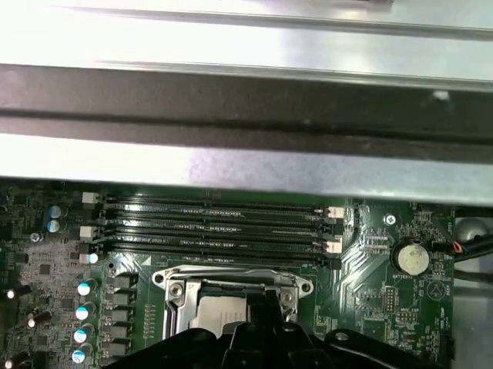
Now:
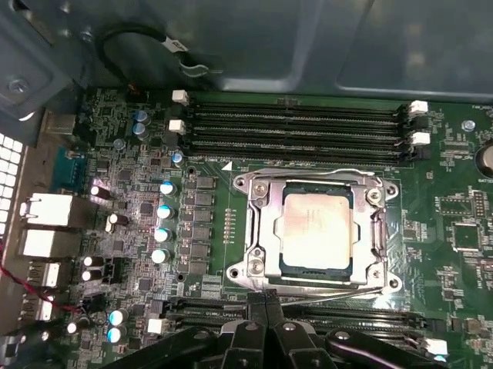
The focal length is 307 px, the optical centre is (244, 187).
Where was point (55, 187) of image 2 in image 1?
out of view
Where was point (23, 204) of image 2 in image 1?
out of view
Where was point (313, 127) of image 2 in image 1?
[232, 224]
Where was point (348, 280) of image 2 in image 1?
out of view
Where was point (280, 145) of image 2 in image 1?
[199, 242]
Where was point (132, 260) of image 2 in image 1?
[56, 353]
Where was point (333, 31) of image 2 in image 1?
hidden
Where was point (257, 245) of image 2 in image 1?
hidden
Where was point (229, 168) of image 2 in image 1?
[149, 263]
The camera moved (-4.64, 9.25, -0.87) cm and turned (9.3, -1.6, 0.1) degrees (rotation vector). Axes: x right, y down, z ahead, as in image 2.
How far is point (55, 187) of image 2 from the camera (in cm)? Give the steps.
In image 1: out of view, so can't triangulate
Estimated depth ≈ 18.6 cm
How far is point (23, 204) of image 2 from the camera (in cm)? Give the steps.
In image 1: out of view, so can't triangulate
Estimated depth ≈ 16.2 cm
